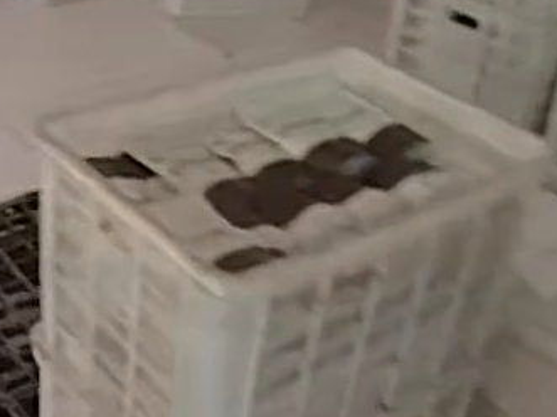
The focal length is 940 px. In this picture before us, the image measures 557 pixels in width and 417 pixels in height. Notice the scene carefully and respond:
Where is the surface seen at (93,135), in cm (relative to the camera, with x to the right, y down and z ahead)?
(-27.1, -10.7, 136.6)

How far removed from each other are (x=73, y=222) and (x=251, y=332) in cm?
31.6

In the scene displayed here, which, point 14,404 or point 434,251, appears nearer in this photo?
point 434,251

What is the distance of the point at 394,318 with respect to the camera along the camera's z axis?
1242mm

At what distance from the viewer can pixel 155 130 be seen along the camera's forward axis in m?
1.384

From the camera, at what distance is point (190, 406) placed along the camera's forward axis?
108.2cm

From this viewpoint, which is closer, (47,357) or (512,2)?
(47,357)

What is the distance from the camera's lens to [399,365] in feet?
4.287

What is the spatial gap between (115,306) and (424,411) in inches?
20.24

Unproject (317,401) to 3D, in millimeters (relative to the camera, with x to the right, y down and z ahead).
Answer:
(47, 239, 1200)

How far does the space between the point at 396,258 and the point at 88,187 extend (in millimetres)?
384

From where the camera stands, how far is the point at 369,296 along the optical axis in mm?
1174

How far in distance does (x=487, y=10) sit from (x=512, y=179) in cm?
77.2

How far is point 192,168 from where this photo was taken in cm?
130.2

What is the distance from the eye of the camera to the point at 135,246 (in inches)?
43.17

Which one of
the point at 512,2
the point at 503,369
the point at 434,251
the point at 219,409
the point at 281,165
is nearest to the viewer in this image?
the point at 219,409

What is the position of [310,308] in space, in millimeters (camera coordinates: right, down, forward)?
(36, 116, 1117)

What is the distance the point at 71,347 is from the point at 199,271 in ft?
1.186

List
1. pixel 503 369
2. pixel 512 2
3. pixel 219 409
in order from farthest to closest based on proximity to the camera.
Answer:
pixel 512 2 > pixel 503 369 > pixel 219 409

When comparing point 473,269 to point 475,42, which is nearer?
point 473,269

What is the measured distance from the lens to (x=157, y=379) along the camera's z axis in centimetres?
113.6

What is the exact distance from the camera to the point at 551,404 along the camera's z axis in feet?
5.295

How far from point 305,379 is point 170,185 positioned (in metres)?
0.297
